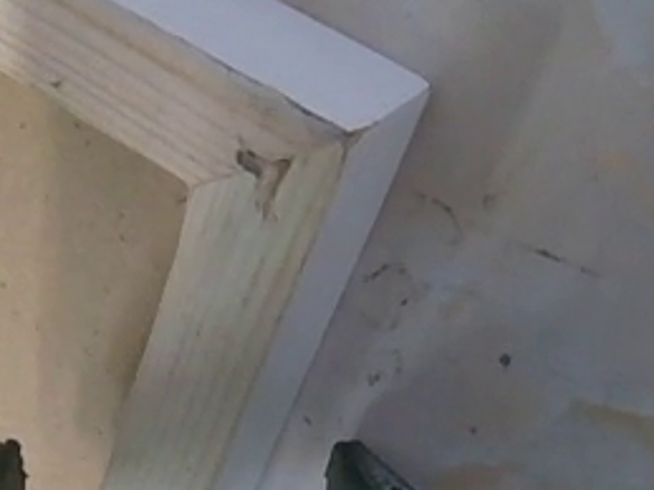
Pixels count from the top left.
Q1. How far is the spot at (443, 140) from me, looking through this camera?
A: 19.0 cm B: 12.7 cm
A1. B

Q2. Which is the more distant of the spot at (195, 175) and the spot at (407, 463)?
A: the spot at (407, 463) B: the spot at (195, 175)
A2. A

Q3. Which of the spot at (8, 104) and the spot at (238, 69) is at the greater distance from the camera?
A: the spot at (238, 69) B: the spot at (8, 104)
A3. B

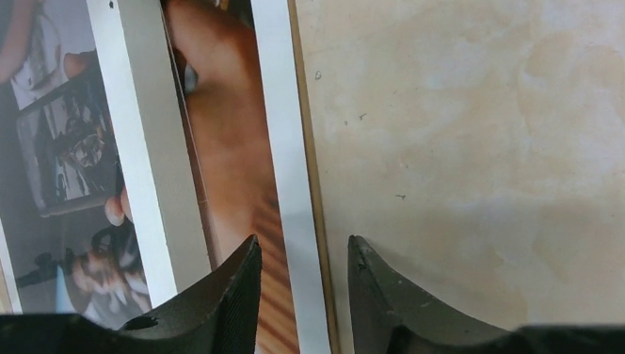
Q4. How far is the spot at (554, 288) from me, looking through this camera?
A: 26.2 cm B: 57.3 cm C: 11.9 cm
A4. C

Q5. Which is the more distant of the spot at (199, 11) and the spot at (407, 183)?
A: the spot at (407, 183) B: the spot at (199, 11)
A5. B

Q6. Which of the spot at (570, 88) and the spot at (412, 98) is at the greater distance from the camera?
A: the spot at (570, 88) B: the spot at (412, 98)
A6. B

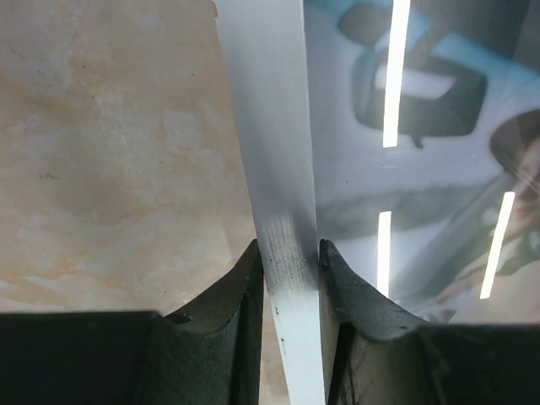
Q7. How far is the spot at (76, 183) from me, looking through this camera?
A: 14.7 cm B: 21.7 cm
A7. A

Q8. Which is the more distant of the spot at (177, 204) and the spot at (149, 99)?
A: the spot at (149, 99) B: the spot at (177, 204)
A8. B

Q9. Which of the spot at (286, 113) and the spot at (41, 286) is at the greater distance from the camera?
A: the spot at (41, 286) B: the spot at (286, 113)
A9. A

